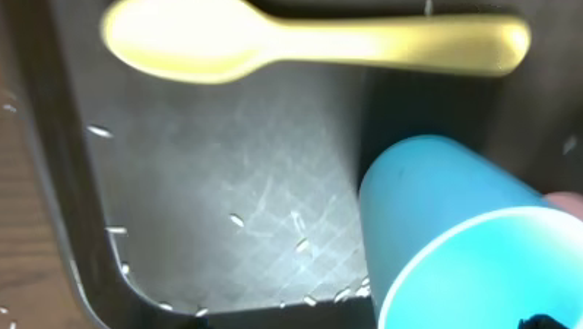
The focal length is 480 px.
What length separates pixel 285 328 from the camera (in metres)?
0.24

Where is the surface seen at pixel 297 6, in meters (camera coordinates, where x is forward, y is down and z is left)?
(0.182, -0.060, -0.003)

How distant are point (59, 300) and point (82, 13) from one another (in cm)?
13.0

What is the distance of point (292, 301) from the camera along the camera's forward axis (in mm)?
240

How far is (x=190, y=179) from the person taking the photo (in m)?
0.21

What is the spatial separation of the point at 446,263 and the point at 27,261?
18.0cm

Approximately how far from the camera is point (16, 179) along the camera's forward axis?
0.675ft

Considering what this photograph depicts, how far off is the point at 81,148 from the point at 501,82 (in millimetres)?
177

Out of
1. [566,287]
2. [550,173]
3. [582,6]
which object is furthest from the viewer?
[550,173]

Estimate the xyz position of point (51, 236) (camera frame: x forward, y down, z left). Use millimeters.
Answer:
(218, 31, 100)

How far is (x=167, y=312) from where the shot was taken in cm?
23.7

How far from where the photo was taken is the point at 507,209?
5.13 inches

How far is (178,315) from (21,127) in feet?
0.35

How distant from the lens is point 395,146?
0.20 metres

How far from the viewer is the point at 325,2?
182mm

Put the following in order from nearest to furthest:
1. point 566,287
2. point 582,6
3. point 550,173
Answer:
point 566,287 < point 582,6 < point 550,173

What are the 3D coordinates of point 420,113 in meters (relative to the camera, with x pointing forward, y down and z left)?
(0.203, -0.022, -0.056)

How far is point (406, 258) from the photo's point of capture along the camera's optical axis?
0.14 meters

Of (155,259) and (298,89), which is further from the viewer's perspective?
(155,259)

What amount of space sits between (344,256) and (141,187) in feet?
0.32

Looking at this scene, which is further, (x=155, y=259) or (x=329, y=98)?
(x=155, y=259)

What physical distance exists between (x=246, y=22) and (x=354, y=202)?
9.3 cm

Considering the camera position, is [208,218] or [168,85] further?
[208,218]
